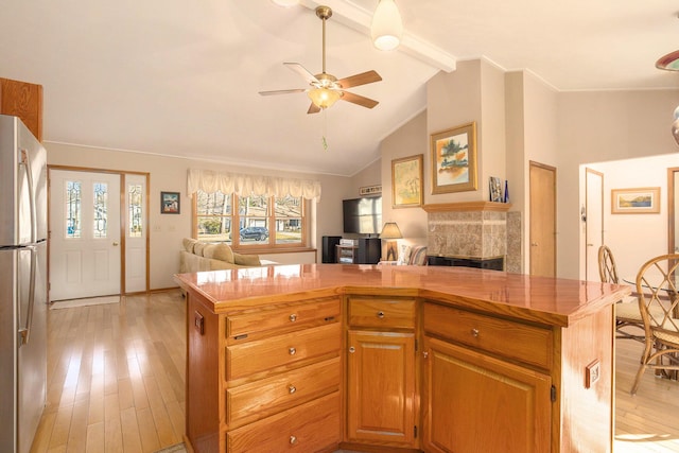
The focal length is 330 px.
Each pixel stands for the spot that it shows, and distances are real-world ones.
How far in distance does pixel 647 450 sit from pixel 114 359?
381 centimetres

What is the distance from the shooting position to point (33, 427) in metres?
1.78

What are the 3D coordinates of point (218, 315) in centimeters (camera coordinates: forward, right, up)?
(128, -47, -35)

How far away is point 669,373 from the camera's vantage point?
8.29ft

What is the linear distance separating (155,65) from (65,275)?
3.60 metres

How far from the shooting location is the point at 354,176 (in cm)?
789

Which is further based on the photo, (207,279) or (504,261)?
(504,261)

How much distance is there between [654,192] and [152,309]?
7.73m

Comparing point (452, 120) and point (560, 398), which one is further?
point (452, 120)

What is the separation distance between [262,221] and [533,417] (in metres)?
6.29

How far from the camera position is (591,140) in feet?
13.9

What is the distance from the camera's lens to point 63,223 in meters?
4.95

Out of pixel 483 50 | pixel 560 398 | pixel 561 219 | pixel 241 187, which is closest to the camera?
pixel 560 398

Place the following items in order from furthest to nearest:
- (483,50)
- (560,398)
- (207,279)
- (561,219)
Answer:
(561,219) > (483,50) > (207,279) > (560,398)

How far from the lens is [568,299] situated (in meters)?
1.26

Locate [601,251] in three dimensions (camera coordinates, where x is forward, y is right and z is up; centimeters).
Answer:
(274, 217, -21)

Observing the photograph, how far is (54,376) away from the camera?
261 cm

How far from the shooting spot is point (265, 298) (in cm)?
134

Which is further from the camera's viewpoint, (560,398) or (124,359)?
(124,359)

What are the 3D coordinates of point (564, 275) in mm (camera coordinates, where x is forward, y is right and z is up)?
(4418, 3021, -654)

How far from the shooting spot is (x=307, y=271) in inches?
81.6

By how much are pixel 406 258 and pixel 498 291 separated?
3700 mm

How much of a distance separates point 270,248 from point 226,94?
3494 millimetres
